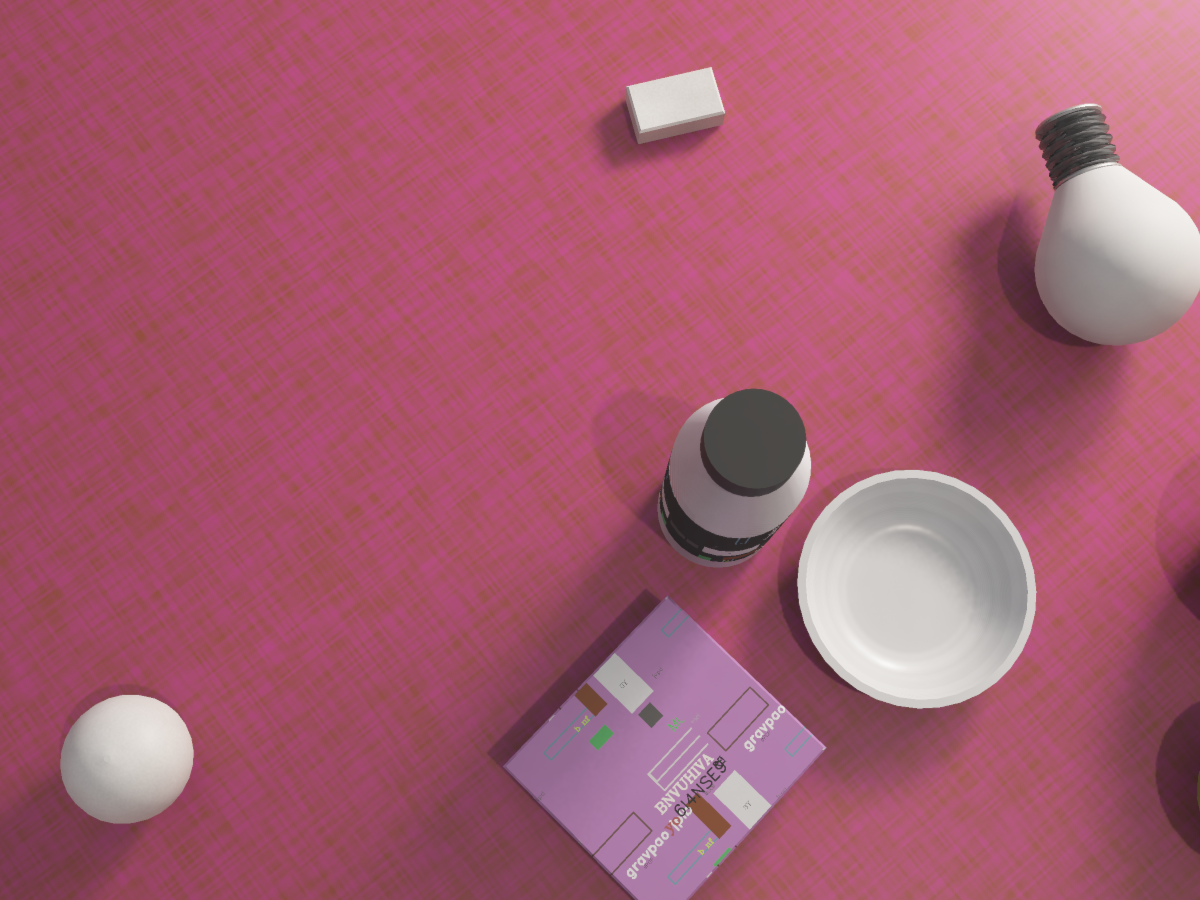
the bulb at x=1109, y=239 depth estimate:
48.3 centimetres
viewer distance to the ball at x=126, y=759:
45.1 centimetres
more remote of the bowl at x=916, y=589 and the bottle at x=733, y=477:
the bowl
